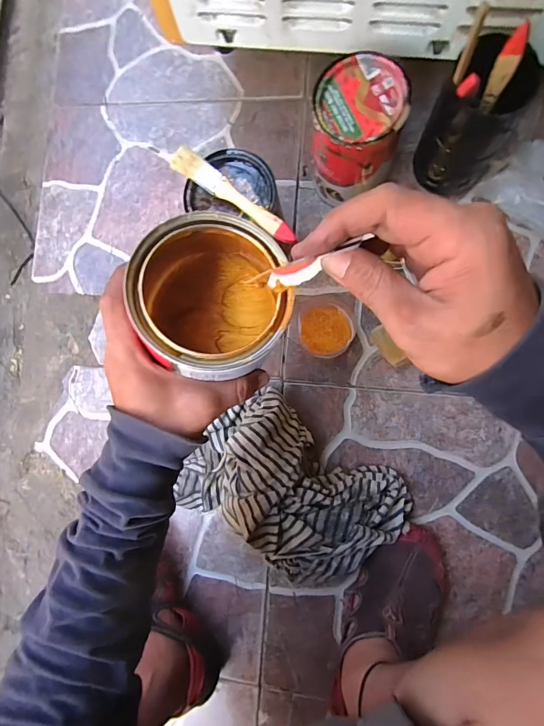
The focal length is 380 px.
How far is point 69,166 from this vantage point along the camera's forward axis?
59.3 cm

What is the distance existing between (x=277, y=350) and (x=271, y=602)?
339mm

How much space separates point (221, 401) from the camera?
26.6 cm

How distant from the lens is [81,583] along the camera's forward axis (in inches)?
9.43

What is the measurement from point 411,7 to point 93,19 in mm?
535

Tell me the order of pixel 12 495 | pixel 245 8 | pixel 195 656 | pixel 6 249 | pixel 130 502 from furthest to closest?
pixel 6 249 > pixel 12 495 > pixel 195 656 > pixel 245 8 > pixel 130 502

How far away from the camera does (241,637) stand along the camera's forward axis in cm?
50.2

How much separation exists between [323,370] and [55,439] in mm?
413

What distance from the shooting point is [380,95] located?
1.284 ft

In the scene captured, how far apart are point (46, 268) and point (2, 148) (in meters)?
0.27

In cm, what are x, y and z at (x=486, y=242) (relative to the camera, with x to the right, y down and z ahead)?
(8.5, -4.8, 14.9)

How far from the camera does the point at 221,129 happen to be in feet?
1.82

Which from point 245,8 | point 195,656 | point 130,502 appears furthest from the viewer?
point 195,656

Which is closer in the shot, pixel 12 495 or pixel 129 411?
pixel 129 411

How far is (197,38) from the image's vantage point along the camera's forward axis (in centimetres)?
43.3

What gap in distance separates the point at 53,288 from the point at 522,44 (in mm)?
643

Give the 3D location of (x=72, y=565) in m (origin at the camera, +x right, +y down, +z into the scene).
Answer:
(-0.129, 0.131, 0.243)

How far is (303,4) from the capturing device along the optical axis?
0.38 m

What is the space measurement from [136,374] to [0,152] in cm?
67.0

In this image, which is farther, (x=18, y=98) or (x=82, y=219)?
(x=18, y=98)

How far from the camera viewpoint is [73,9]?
626 mm

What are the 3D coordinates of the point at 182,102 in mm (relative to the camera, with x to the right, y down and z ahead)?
(-136, -398, 574)

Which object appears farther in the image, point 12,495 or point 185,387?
point 12,495
